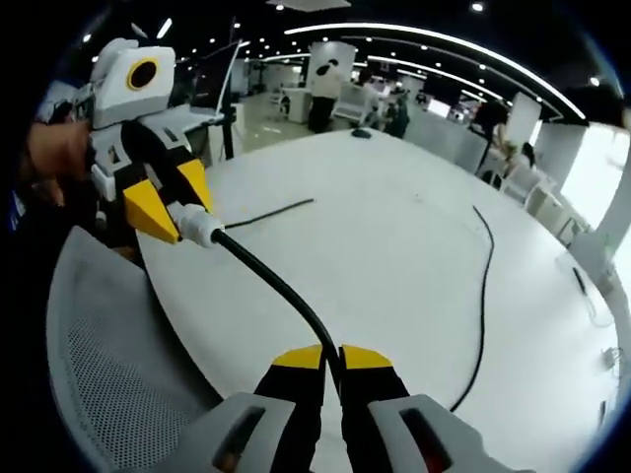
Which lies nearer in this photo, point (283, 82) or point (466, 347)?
point (466, 347)

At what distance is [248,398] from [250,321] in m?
0.209

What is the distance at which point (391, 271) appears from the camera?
0.327m

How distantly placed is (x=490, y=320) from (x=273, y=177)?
57.4 centimetres

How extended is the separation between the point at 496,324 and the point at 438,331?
0.469 ft

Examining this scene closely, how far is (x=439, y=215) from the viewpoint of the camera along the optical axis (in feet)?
1.559

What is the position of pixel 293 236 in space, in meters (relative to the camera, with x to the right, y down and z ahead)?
(-0.055, -0.015, 0.360)

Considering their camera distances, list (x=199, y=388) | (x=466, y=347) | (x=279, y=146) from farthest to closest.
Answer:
(x=279, y=146), (x=466, y=347), (x=199, y=388)

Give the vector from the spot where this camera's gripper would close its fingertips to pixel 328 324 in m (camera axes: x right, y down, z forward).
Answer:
(0.001, 0.040, 0.127)

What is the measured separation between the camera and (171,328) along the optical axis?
0.216 metres

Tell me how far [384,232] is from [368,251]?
0.071 meters

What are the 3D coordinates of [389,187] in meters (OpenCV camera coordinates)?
(0.178, -0.155, 0.537)

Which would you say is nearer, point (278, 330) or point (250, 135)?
point (278, 330)

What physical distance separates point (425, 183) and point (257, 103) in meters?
5.217

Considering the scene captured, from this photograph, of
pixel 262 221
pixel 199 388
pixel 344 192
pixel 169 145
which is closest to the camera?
pixel 169 145

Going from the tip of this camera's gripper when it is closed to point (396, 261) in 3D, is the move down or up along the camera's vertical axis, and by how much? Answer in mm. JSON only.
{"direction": "up", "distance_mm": 32}

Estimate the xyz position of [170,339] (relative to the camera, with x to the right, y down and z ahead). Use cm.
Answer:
(-21.1, 13.0, 20.4)

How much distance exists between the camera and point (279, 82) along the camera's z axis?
4101 mm

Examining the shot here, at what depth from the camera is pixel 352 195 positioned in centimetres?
48.0

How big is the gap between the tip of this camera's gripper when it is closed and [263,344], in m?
0.137

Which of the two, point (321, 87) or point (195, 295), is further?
point (321, 87)

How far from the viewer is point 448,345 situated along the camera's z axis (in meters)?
0.236

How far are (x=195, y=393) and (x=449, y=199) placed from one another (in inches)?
28.99

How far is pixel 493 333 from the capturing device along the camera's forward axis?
0.806 feet

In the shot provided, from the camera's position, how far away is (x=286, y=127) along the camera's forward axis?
11.466 ft

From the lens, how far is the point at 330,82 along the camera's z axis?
2.669 metres

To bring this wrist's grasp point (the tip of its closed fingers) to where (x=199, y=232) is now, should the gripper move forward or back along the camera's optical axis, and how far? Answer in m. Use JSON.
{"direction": "back", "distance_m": 0.026}
